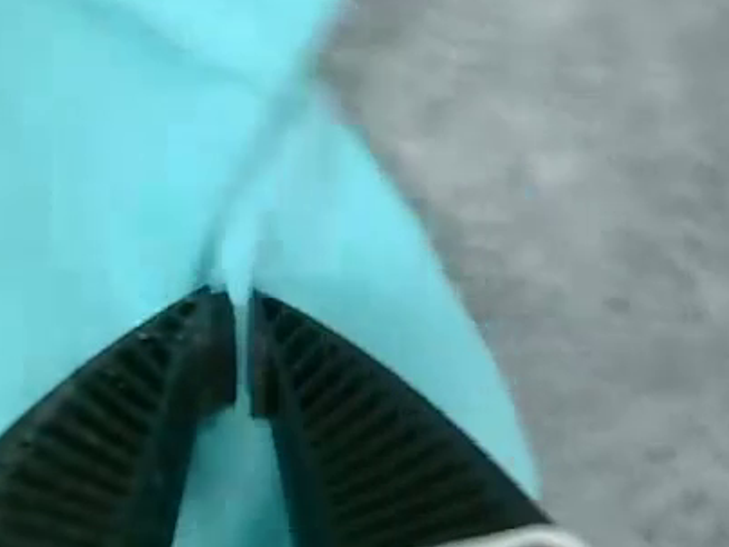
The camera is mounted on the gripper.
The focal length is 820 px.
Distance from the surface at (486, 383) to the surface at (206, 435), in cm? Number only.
4.9

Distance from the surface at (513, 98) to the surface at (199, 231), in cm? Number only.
6.0

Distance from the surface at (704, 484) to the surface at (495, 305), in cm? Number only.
6.4

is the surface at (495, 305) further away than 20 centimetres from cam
No

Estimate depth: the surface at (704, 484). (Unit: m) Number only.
0.180

